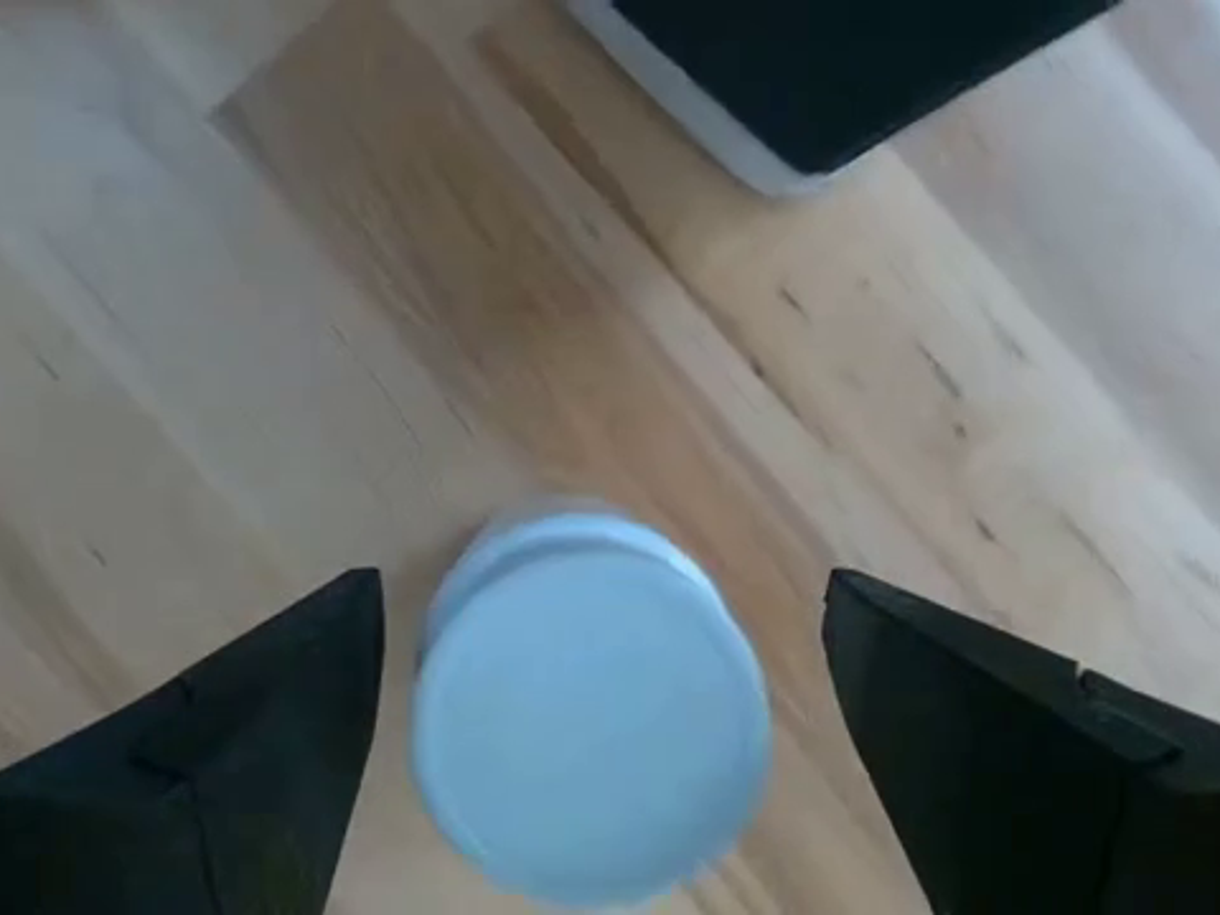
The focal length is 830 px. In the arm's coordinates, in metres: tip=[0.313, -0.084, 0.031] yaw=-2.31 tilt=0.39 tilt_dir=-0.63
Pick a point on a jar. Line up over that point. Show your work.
Jar: at (590, 705)
Where the gripper would land: (621, 603)
Error right in the image ≈ -0.004 m
Error up in the image ≈ -0.005 m
Image right, in the arm's axes = (cos(yaw), sin(yaw)) = (cos(-2.31), sin(-2.31)) = (-0.674, -0.739)
Image up, in the arm's axes = (-sin(yaw), cos(yaw)) = (0.739, -0.674)
Move = error right × image right + error up × image up = -0.004 × (-0.674, -0.739) + (-0.005) × (0.739, -0.674) = (-0.001, 0.006) m
Target = tip + move = (0.313, -0.084) + (-0.001, 0.006) = (0.312, -0.078) m
Length of the move = √((-0.001)² + 0.006²) = 0.006 m
Lined up before moving (within 0.02 m)? 0.006 < 0.02, so yes
